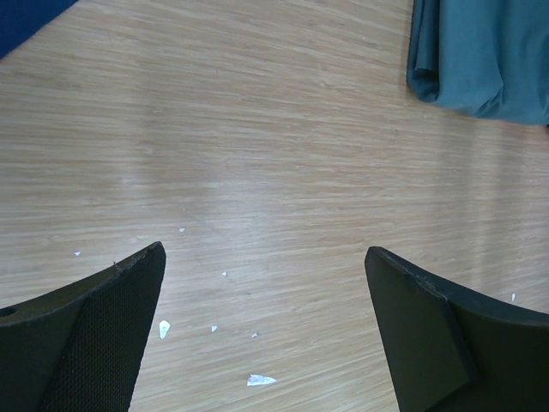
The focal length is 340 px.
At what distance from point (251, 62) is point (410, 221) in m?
0.278

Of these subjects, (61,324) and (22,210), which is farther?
(22,210)

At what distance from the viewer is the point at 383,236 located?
0.413 meters

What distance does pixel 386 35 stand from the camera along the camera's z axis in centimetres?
37.7

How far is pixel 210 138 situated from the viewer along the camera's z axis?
0.297 meters

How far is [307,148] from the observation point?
0.346m

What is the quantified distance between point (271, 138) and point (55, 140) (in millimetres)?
178

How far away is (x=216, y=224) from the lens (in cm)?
31.0

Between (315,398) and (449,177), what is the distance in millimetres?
335

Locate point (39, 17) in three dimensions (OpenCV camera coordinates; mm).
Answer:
(-161, -130, 228)

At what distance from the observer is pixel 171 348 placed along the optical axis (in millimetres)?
304

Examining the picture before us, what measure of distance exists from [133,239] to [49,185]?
0.072 m

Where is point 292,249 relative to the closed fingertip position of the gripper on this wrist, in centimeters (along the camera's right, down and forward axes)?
(2.2, 2.5, 20.4)

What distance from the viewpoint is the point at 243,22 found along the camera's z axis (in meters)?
0.298

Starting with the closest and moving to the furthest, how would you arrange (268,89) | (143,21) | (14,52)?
(14,52)
(143,21)
(268,89)

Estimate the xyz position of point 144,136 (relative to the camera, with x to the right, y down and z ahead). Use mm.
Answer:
(-106, -58, 271)

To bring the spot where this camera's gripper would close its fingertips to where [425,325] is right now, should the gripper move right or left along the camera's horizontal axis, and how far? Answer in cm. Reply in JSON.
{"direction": "right", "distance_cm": 4.5}

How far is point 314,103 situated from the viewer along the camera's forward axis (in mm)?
343

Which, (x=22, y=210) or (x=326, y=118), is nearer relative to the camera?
(x=22, y=210)

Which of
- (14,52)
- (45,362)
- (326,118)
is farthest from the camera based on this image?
(326,118)

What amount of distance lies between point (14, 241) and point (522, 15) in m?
0.573

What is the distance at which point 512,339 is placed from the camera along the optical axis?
60 millimetres

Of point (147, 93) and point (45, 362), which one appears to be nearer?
point (45, 362)

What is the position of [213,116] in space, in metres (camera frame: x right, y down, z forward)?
(-0.055, -0.080, 0.296)

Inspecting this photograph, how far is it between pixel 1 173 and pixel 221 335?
0.223 m

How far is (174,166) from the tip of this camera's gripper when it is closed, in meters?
0.167

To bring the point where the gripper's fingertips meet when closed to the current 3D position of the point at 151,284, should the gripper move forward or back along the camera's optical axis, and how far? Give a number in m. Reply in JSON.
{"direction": "back", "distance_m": 0.021}
